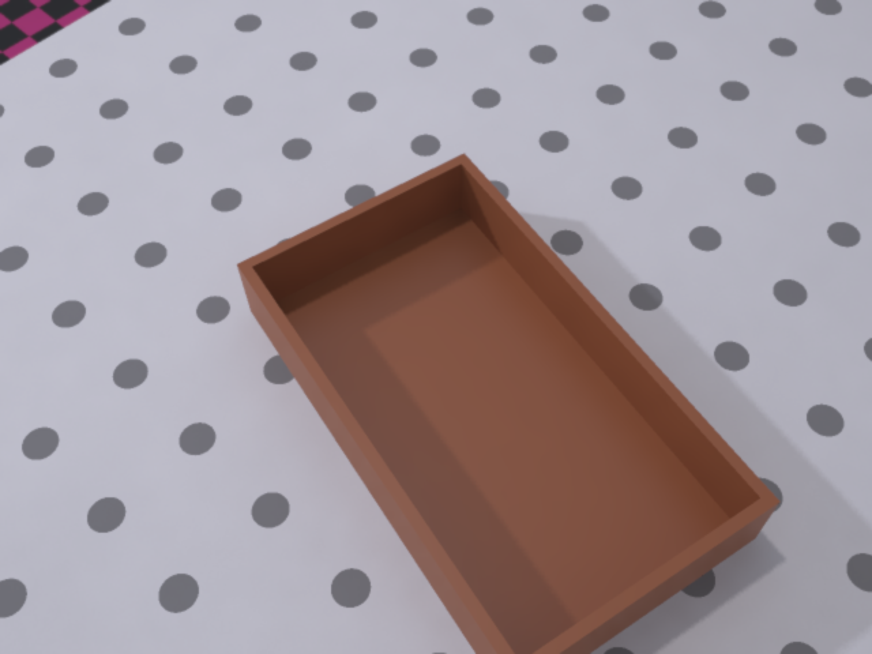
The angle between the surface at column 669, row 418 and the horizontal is 90°.
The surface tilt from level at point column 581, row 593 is 0°.
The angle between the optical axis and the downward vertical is 34°.
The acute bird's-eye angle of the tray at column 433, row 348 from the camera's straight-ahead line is 31°.
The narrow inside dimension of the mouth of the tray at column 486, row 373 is 7.2 centimetres.
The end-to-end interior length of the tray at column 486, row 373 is 13.2 centimetres.
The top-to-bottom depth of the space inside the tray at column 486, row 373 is 2.1 centimetres.
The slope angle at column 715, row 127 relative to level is 0°.
